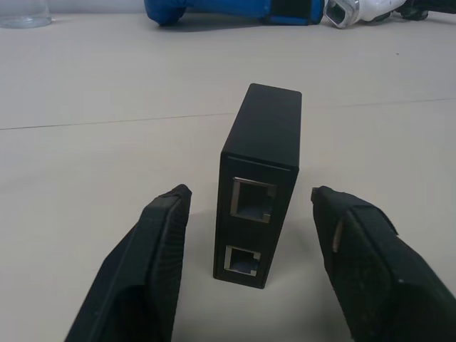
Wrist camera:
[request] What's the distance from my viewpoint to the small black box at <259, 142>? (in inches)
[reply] 3.3 in
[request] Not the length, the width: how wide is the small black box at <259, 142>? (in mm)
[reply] 21 mm
